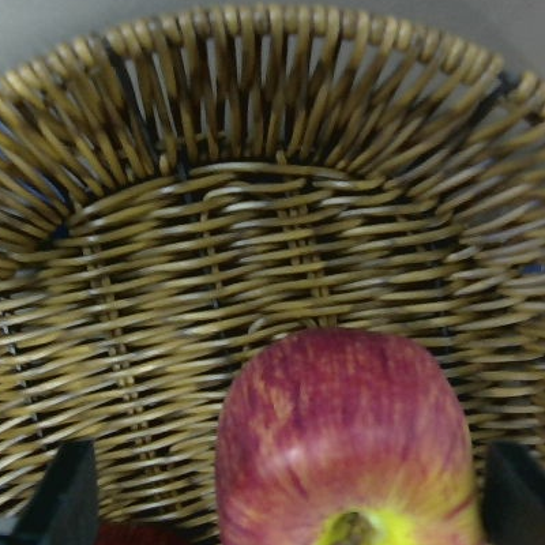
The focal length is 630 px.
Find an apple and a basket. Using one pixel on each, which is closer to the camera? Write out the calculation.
Apple: at (348, 480), depth ≈ 12.4 cm
Basket: at (184, 190), depth ≈ 18.0 cm
Depths: 12.4 < 18.0
Closer to the camera: apple
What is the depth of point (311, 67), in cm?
16.1
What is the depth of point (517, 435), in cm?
19.8
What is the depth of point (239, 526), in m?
0.134
